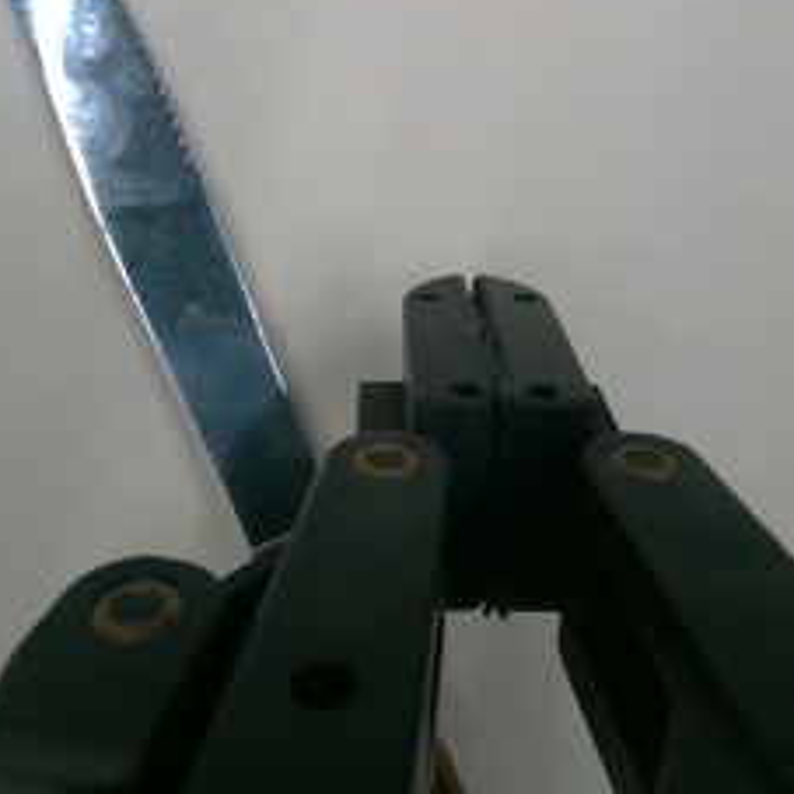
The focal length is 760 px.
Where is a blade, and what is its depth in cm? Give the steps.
Location: (120, 124)
Opposite edges: (118, 253), (212, 215)
Size in pixels = sqrt((212 - 118)^2 + (253 - 215)^2) = 101 px
Physical size: about 1.4 cm
Depth = focal length * physical size / size in pixels = 760 * 1.4 / 101 = 10.5 cm
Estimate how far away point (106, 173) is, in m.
0.109
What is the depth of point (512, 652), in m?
0.120
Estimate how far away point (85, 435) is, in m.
0.109
